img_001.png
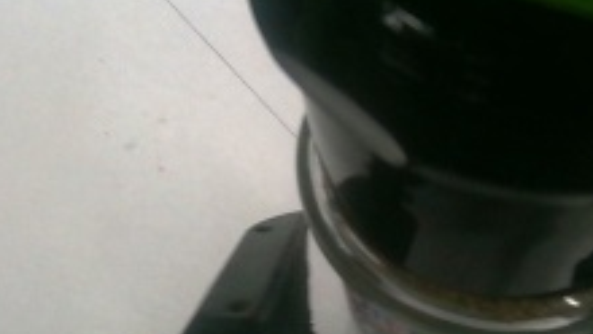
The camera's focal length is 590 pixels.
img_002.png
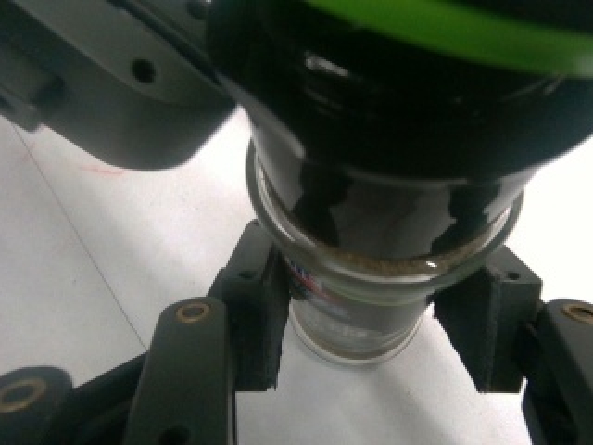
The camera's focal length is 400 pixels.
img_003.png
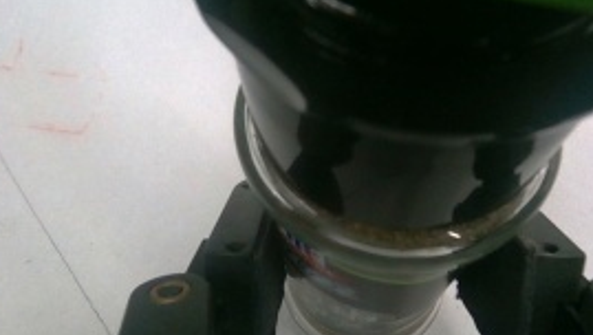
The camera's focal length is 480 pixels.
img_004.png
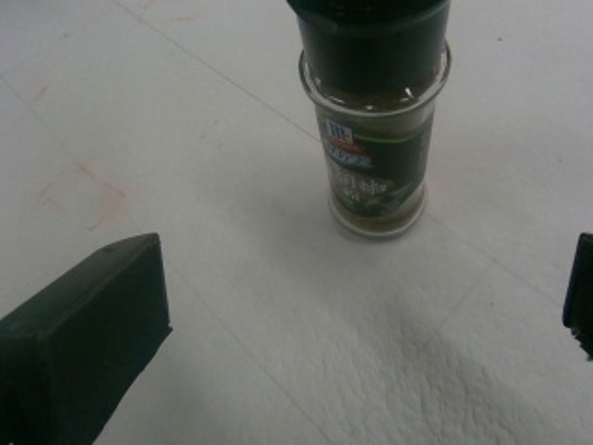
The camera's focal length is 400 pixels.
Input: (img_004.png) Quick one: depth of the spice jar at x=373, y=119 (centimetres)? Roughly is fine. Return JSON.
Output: {"result_cm": 11}
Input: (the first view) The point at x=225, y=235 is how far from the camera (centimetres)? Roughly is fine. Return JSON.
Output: {"result_cm": 15}
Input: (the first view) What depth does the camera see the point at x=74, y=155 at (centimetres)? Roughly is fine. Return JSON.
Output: {"result_cm": 17}
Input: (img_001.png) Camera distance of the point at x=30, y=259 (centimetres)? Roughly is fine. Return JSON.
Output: {"result_cm": 15}
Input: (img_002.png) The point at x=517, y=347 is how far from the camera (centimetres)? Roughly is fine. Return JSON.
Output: {"result_cm": 7}
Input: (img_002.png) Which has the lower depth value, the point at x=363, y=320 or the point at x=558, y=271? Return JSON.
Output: {"result": "point at x=363, y=320"}
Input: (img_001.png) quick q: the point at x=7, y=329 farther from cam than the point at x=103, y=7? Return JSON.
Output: {"result": false}
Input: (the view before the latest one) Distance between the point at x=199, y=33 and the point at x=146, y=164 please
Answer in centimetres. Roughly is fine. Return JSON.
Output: {"result_cm": 6}
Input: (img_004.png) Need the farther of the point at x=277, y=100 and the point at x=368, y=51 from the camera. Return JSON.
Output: {"result": "point at x=277, y=100"}
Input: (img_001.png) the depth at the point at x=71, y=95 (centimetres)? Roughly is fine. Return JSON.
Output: {"result_cm": 18}
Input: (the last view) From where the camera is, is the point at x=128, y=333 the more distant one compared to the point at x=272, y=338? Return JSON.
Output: {"result": false}
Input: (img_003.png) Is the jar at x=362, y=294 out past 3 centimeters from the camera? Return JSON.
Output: {"result": true}
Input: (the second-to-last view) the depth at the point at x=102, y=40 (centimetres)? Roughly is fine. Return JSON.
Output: {"result_cm": 18}
